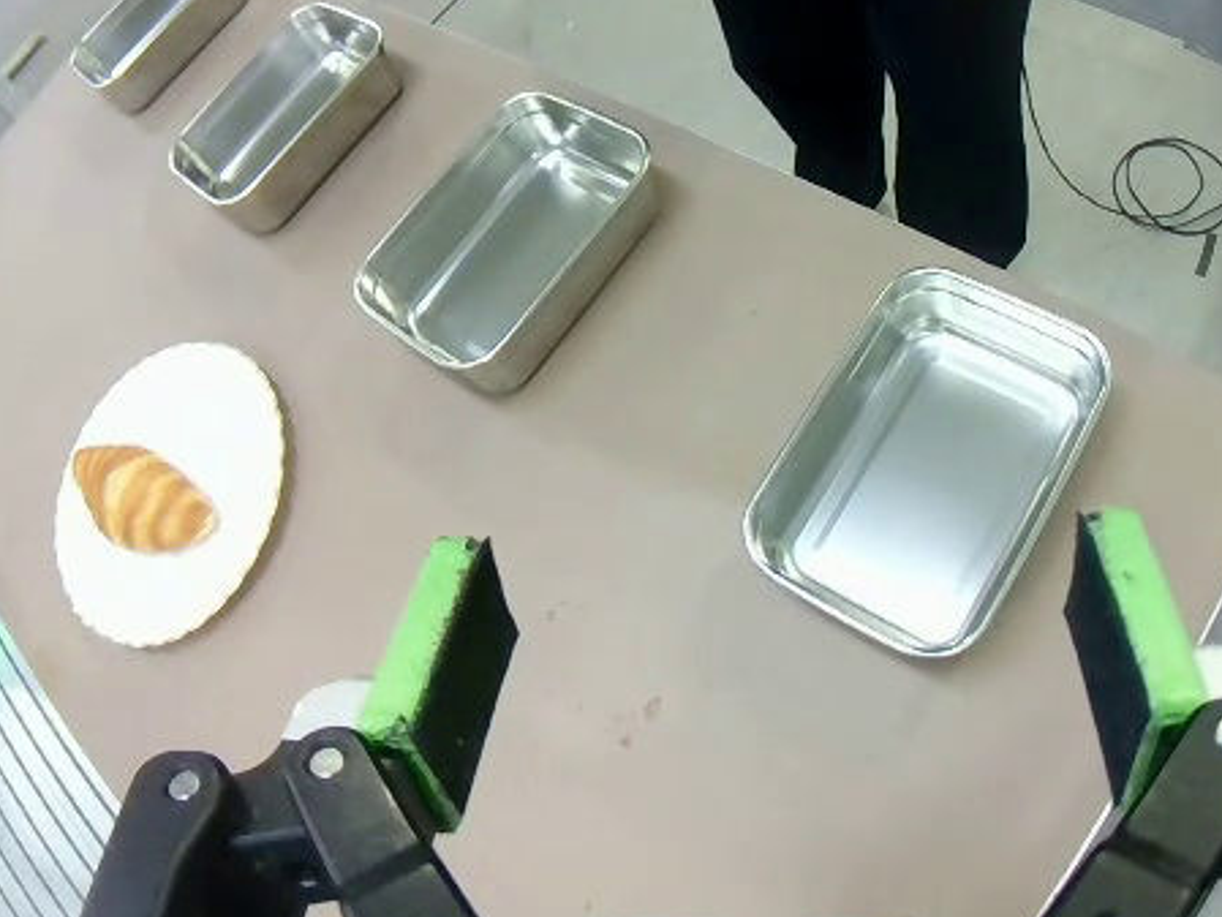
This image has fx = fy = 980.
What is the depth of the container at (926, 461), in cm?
49.6
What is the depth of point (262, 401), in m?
0.598
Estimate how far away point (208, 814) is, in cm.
7.8
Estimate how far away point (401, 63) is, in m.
0.742
